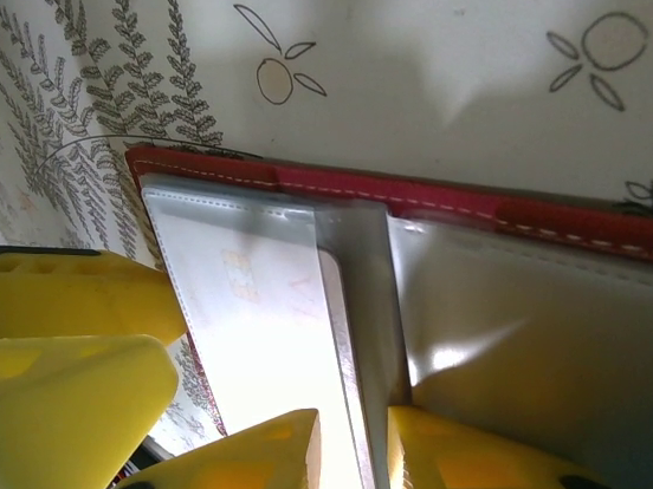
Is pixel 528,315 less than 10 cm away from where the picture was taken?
yes
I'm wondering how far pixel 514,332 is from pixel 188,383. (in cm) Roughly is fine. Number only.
15
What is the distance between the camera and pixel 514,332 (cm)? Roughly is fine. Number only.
6
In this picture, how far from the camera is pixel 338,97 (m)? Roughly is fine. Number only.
0.07
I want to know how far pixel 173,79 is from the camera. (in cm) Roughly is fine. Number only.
10
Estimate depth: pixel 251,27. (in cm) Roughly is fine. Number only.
8
